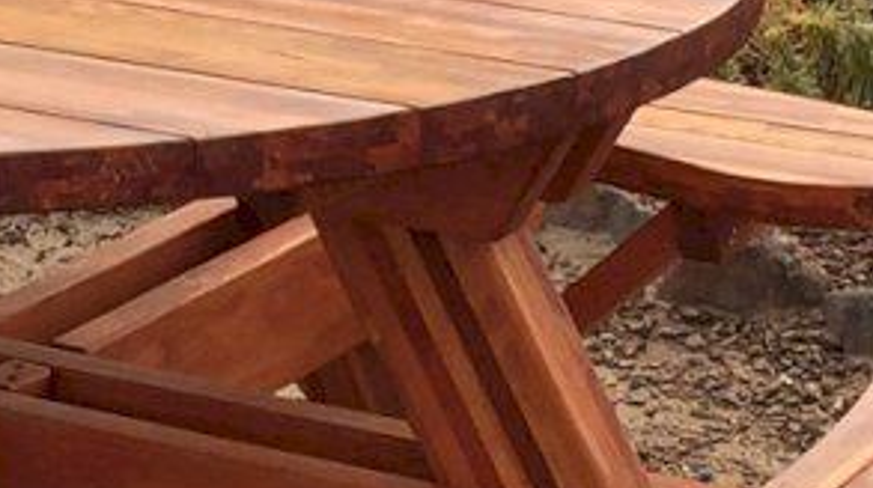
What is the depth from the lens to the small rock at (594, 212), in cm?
535.5
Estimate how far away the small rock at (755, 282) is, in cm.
494.5
